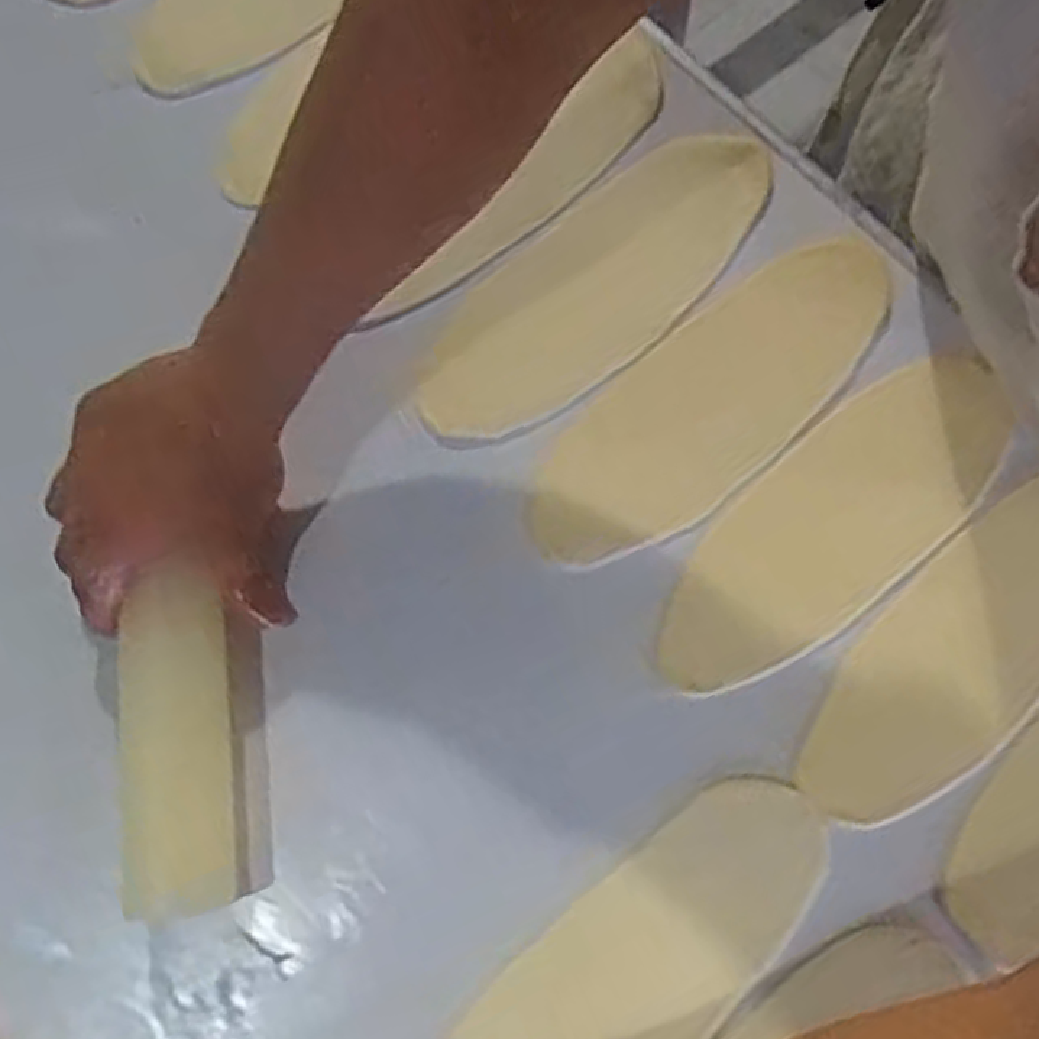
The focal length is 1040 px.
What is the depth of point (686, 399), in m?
0.557
